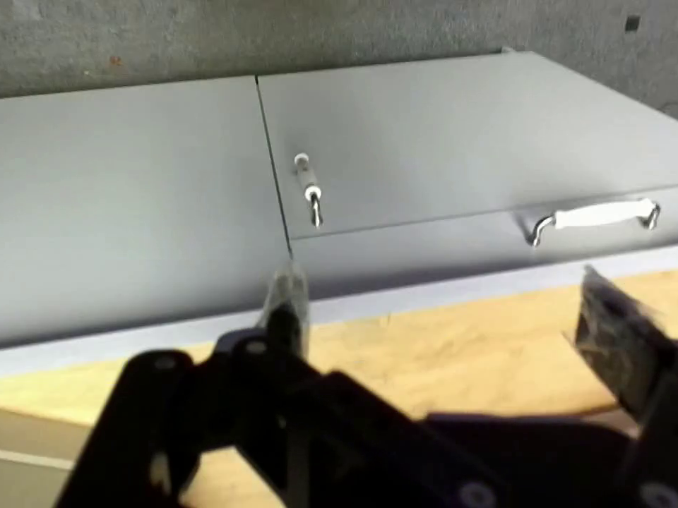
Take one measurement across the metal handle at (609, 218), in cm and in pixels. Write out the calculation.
True span ≈ 12.5 cm
Edges: (533, 230), (660, 211)
Span in the image = √((660 − 533)² + (230 − 211)²) = 128 px
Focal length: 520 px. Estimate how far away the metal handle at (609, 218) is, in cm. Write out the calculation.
Distance = focal length × true span / span in the image = 520 × 12.5 / 128 = 50.8 cm
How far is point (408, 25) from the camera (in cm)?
120.5
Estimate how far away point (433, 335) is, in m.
0.435
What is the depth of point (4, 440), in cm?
38.1
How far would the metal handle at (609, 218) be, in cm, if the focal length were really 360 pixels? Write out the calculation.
Distance = focal length × true span / span in the image = 360 × 12.5 / 128 = 35.2 cm
